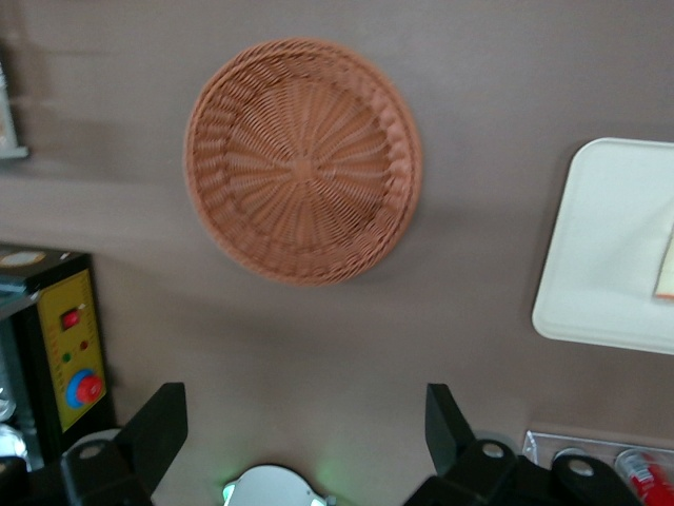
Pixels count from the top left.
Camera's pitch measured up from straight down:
20°
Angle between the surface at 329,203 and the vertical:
88°
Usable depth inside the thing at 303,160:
1.8 inches
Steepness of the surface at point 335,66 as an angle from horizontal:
60°
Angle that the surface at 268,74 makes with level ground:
58°
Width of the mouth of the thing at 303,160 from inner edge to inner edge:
10.9 inches
